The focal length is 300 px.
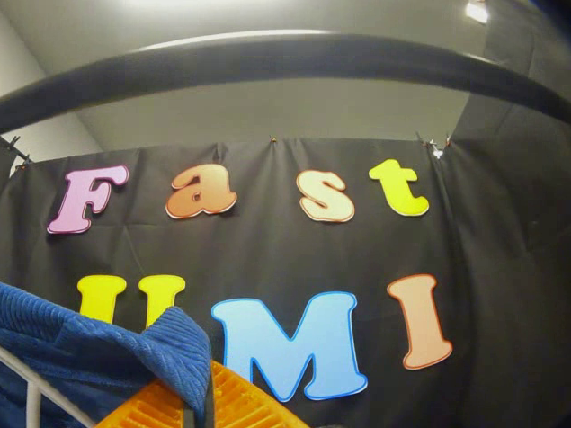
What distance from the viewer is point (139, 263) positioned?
684 millimetres

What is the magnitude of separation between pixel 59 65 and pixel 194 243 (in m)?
2.327

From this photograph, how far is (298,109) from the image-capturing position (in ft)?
7.547

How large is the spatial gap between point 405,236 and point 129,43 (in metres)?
2.215

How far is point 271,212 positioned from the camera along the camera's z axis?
822 mm

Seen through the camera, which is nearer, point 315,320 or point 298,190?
point 315,320

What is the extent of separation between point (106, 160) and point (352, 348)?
107.5 centimetres

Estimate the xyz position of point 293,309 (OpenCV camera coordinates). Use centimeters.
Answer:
(2.8, 24.4, 63.0)

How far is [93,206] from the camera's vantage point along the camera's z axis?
785 millimetres

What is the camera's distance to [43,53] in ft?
4.582

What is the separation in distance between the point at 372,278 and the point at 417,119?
2.248 meters

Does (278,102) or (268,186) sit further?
(278,102)

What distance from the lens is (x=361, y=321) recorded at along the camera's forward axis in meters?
0.620

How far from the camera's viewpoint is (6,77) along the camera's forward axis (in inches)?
47.21

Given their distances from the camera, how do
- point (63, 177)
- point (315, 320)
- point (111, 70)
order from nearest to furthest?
1. point (111, 70)
2. point (315, 320)
3. point (63, 177)

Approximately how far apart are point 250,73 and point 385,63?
44 mm

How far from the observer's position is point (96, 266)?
0.666m

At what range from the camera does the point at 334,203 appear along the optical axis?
857mm

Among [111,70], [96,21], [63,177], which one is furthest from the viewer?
[96,21]

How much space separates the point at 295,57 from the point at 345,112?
8.195ft

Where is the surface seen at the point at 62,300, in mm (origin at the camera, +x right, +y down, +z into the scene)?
(-599, 277, 586)

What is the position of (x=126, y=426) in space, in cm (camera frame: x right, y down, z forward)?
(-4.6, 8.2, 6.0)

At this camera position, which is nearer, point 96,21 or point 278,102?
point 96,21
